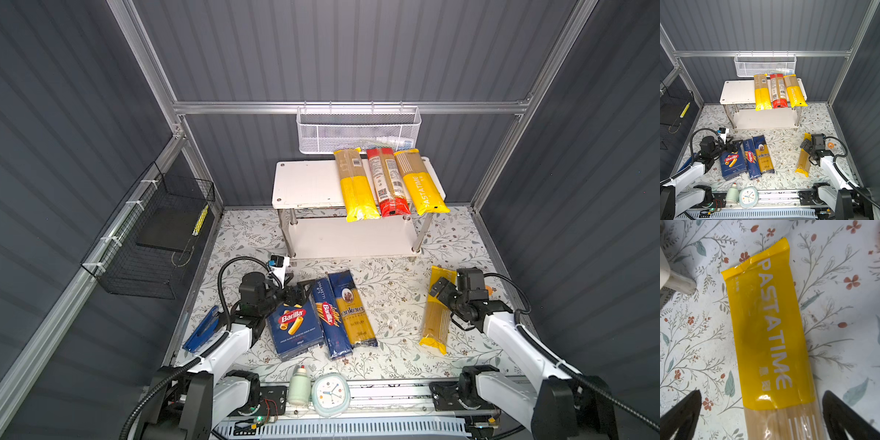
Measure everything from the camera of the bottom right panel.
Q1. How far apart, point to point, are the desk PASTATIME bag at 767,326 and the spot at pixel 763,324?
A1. 0.5 centimeters

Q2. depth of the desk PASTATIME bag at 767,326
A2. 12.4 centimeters

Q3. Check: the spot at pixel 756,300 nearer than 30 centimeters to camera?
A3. yep

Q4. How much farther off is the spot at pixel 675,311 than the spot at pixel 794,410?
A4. 9.5 centimeters

